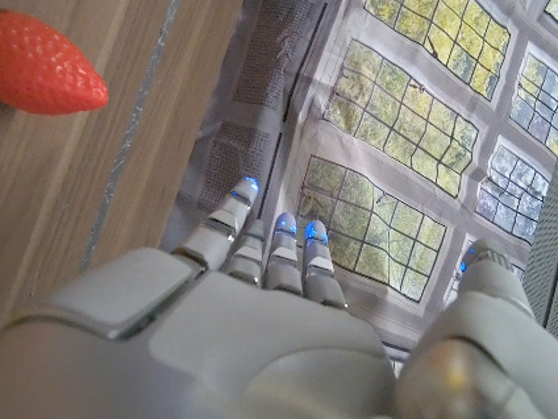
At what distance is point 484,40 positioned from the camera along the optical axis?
2.024 ft

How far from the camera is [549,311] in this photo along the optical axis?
45.24 inches

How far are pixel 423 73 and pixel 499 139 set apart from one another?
245 millimetres

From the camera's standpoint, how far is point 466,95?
608mm

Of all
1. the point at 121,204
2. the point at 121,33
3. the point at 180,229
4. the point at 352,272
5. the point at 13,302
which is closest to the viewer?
the point at 13,302

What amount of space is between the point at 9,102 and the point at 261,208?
0.417m

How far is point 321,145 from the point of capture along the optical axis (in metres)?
0.540

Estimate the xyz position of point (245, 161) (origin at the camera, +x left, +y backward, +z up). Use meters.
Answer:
(0.058, -0.561, 0.081)

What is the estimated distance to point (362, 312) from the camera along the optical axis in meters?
0.529

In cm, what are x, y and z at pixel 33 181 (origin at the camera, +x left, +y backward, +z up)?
(15.8, -21.5, 1.6)

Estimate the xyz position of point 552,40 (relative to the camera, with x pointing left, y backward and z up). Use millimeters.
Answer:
(-674, -655, 386)

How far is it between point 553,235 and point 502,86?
3.455 feet

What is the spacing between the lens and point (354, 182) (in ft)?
1.748

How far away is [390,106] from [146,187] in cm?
45.0

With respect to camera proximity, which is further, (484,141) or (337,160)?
(484,141)

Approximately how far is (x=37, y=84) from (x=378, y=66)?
0.545 meters

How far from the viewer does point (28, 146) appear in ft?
0.663

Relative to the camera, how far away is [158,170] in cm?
43.8

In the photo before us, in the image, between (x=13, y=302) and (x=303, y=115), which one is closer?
(x=13, y=302)

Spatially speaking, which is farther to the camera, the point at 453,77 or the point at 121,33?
the point at 453,77

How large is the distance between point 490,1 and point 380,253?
588mm

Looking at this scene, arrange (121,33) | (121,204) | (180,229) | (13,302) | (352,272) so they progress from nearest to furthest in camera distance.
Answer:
(13,302) < (121,33) < (121,204) < (352,272) < (180,229)

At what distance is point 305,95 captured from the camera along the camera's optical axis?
0.549 meters
